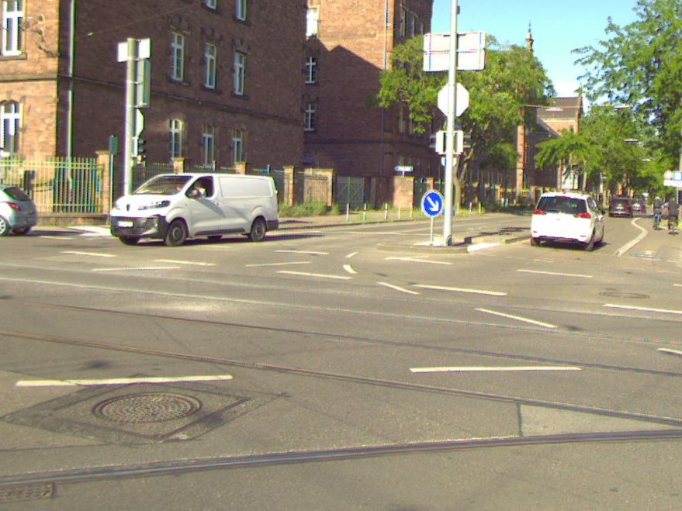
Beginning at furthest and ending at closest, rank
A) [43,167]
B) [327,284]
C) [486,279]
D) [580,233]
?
1. [43,167]
2. [580,233]
3. [486,279]
4. [327,284]

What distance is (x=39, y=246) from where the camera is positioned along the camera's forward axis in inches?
727

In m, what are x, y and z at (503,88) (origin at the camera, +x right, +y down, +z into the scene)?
(12.31, -12.22, 56.67)

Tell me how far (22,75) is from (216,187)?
41.4 ft

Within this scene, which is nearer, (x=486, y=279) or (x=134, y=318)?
(x=134, y=318)

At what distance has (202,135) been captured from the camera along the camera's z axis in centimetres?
3789

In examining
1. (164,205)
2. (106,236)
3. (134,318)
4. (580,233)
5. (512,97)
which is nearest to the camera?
(134,318)

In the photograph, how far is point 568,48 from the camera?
52.6 metres

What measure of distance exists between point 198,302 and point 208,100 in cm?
2928

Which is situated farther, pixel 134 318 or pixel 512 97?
pixel 512 97

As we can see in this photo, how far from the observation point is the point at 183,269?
13404 millimetres

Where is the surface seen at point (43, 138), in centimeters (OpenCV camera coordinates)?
(-1117, -425, 2903)

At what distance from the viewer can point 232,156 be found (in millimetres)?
40395

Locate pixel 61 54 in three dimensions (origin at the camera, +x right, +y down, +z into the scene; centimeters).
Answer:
(-1051, -729, 2889)

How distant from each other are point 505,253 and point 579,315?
931cm

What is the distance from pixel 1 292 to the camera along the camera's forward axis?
1048 centimetres

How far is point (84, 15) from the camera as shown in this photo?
98.3 ft

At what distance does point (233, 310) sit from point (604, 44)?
160 feet

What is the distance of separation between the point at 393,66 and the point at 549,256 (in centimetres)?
4399

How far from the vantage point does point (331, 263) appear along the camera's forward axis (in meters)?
15.2

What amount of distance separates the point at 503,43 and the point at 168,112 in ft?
109

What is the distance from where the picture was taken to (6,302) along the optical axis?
972 centimetres

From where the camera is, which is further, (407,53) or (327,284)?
(407,53)
